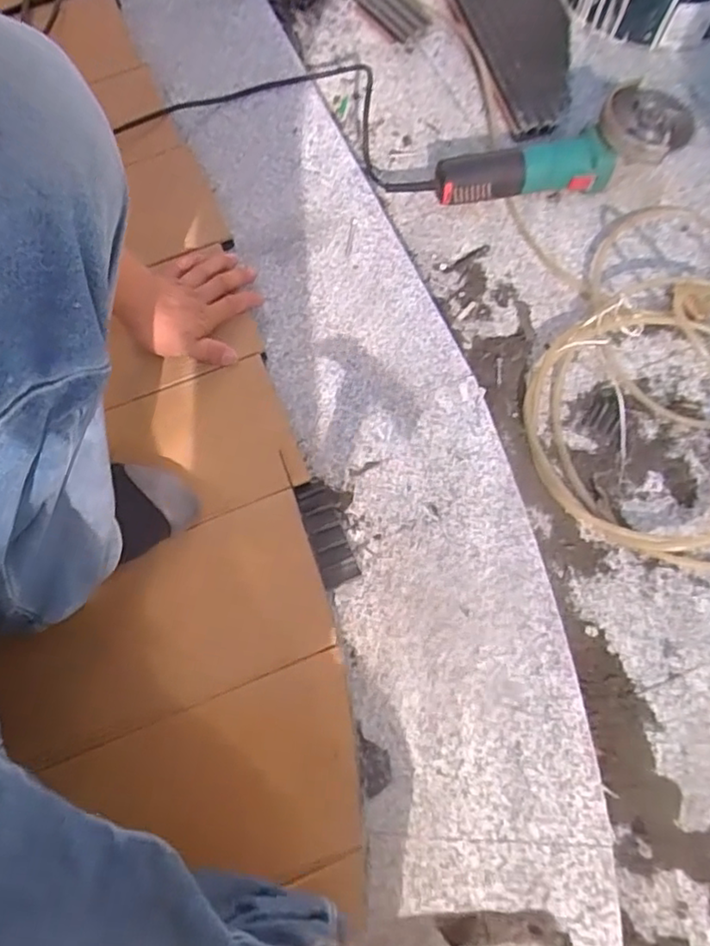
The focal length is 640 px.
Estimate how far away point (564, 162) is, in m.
0.757
